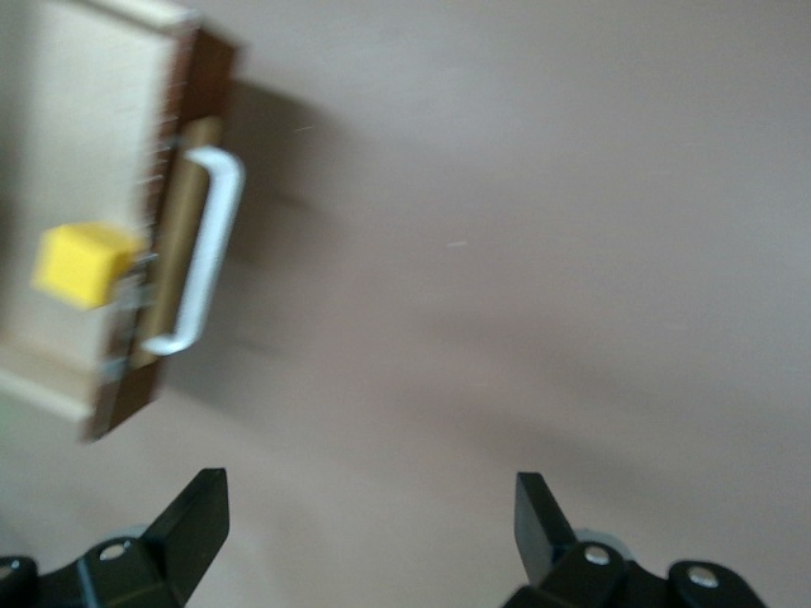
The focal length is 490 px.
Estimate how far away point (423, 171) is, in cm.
47.5
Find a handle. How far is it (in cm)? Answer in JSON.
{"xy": [202, 247], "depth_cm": 40.7}
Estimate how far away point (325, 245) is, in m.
0.508
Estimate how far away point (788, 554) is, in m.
0.490
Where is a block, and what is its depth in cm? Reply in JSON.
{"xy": [83, 265], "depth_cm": 36.7}
